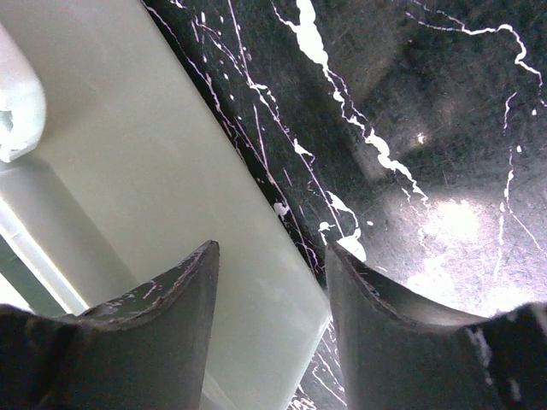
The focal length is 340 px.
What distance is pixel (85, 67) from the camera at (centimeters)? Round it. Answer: Somewhere near 12 cm.
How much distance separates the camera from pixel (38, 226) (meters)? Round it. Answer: About 0.11 m.
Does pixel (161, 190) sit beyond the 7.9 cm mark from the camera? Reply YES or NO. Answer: YES
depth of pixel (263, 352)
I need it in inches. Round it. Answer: The camera is 6 in from pixel (263, 352).
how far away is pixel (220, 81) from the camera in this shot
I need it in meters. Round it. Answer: Depth: 0.17 m.
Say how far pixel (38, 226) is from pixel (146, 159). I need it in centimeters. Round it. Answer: Roughly 5 cm in a straight line.
